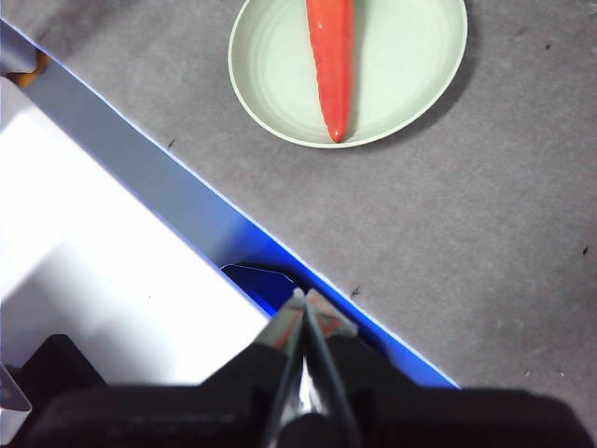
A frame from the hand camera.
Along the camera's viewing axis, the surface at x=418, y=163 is 337 millimetres out.
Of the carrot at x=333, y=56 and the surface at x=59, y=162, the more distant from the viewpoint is the surface at x=59, y=162.
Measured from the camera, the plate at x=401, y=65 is 358 millimetres away.
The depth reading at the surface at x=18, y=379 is 371 millimetres.
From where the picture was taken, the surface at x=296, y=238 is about 344 millimetres away.
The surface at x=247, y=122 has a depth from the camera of 381 millimetres.
